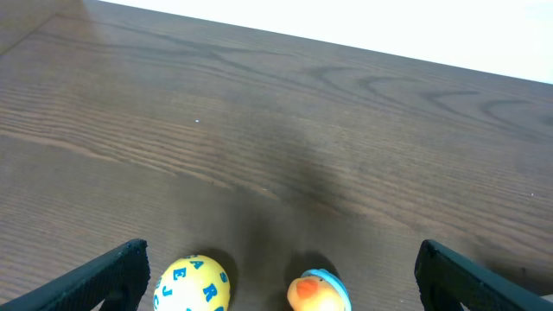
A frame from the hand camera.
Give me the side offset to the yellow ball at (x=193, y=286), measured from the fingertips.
70 mm left
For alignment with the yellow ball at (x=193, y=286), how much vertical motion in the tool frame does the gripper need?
126 mm down
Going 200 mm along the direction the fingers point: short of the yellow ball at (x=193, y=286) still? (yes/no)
no
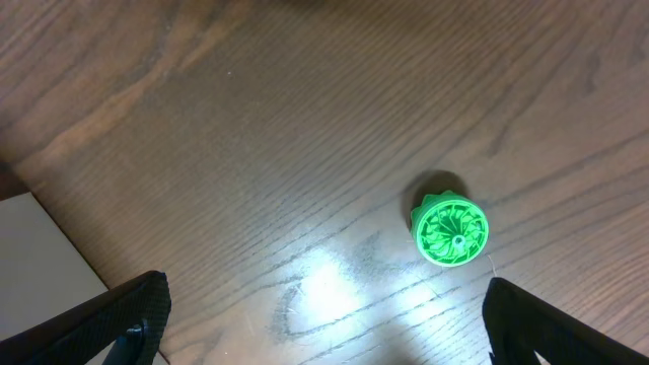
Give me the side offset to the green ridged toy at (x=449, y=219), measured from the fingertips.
88 mm right
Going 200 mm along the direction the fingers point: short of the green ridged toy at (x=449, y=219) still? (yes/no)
no
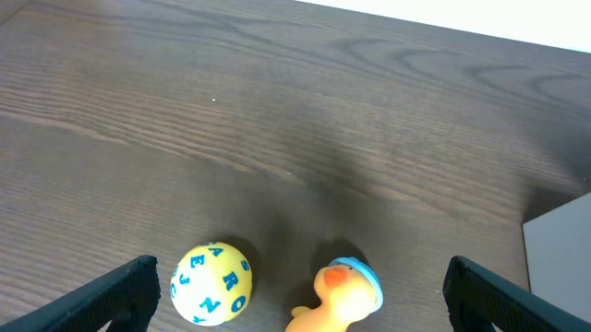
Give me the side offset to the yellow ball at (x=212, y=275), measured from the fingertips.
64 mm left
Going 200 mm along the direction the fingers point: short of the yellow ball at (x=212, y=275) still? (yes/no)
no
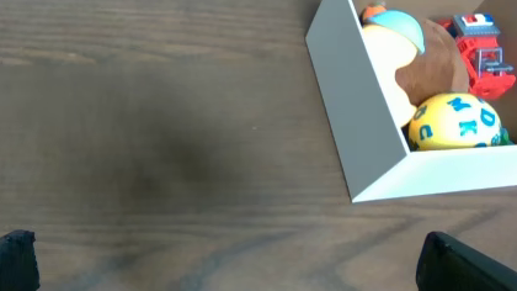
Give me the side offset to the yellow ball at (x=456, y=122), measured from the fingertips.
184 mm right
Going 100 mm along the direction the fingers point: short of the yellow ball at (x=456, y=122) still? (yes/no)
yes
